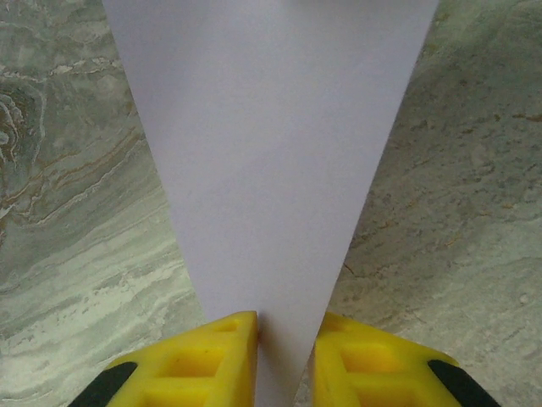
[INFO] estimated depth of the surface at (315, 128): 4.2 inches.
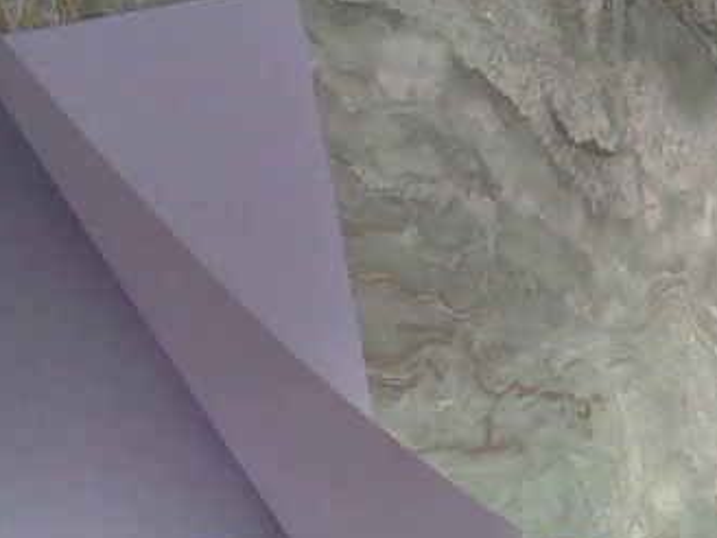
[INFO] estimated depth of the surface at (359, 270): 7.3 inches.
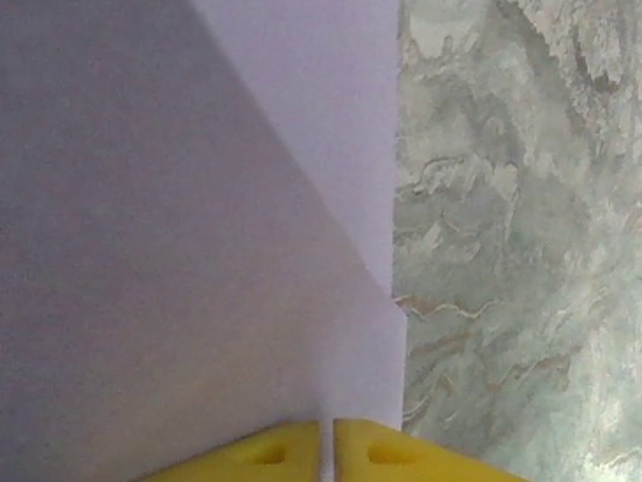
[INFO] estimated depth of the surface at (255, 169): 3.0 inches.
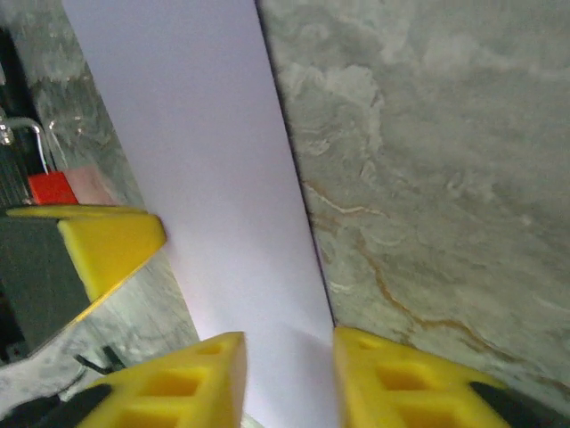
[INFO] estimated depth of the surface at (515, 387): 2.4 inches.
